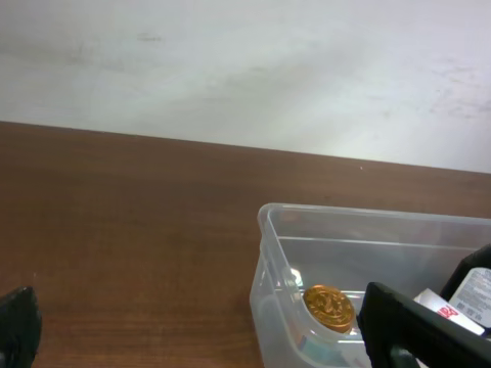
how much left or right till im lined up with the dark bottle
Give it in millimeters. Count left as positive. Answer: -258
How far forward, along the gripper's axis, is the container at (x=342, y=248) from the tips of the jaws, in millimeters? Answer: 175
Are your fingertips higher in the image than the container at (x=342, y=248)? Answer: no
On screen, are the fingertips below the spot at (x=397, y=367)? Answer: no
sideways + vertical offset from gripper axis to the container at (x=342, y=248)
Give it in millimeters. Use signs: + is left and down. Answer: [-127, 114]
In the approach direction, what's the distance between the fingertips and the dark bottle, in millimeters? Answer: 157
